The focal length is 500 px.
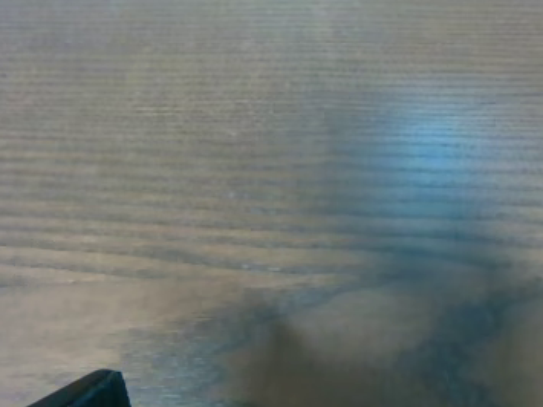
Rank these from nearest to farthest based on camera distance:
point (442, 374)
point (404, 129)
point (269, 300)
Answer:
point (442, 374), point (269, 300), point (404, 129)

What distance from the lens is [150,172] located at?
0.724ft

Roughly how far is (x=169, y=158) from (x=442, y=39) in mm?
140

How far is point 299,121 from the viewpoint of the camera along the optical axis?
0.730 ft

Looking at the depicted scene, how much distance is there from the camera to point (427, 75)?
0.737 feet

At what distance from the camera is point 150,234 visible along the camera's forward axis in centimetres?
20.7

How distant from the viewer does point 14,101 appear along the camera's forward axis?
25.0 cm

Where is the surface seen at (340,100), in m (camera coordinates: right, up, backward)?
(0.032, 0.047, -0.225)

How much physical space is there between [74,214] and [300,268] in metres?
0.10

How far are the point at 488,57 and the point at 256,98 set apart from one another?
0.365 feet

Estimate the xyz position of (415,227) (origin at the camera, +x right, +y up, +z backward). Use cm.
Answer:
(5.7, -0.9, -19.1)

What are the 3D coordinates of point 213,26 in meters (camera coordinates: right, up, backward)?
(-0.028, 0.087, -0.256)

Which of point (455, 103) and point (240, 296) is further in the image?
point (455, 103)

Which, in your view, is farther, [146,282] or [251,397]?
[146,282]

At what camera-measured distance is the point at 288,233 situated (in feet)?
0.65

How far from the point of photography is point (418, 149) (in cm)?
20.7

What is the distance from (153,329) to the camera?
0.618 feet

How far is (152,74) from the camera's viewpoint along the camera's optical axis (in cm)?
24.7

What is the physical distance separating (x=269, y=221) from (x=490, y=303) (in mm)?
91

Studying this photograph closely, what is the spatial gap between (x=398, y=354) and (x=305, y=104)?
0.12 metres

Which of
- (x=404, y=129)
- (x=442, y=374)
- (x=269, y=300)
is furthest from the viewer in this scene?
(x=404, y=129)

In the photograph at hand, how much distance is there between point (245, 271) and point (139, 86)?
0.11m

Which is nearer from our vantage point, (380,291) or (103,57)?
(380,291)
